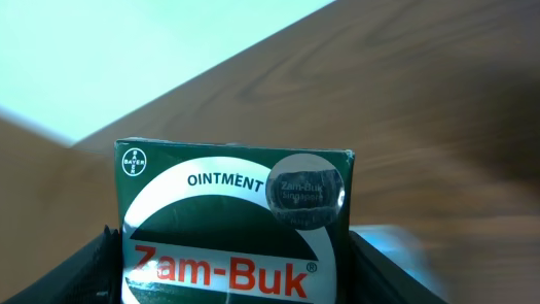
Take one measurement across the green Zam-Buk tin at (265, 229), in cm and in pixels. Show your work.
Actual size ≈ 5.5 cm
Opposite edges: (121, 229), (347, 229)
Size in the image = 347 − 121 = 226 px
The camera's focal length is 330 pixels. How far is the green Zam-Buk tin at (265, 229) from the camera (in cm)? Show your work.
Distance from the camera = focal length × actual size / size in the image = 330 × 5.5 / 226 = 8.0 cm
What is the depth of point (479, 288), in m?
0.233
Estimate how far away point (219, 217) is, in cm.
8.0
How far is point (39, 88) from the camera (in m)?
0.757
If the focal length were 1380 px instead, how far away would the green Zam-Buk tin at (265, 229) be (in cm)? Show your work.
Distance from the camera = focal length × actual size / size in the image = 1380 × 5.5 / 226 = 33.6 cm
